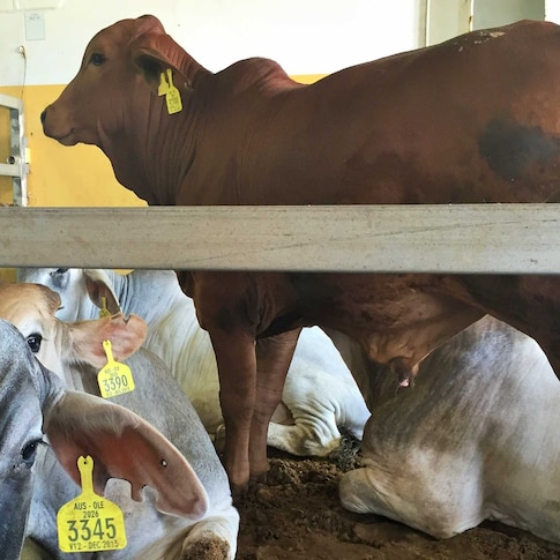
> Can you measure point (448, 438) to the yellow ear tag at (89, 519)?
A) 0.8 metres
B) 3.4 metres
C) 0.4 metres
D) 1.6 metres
A) 0.8 metres
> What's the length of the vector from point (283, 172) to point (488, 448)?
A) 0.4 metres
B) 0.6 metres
B) 0.6 metres
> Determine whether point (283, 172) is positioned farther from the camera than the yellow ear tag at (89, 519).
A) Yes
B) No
A) Yes
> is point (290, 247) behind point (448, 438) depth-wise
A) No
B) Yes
A) No
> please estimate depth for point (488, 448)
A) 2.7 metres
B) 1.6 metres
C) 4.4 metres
B) 1.6 metres
